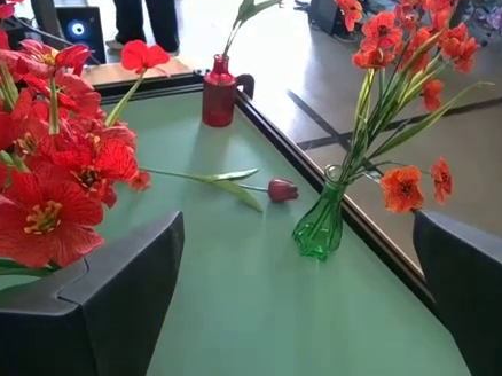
Q1. The vase near 316,233 — how far ahead of the fingertips along the approach axis, in centimeters?
A1. 32.6 cm

Q2. How far should the end effector advance along its axis to be level with the magenta tulip bud near 281,188, in centimeters?
A2. 40.8 cm

Q3. The vase near 316,233 sits on which side of the fingers, left or right?
A3. right

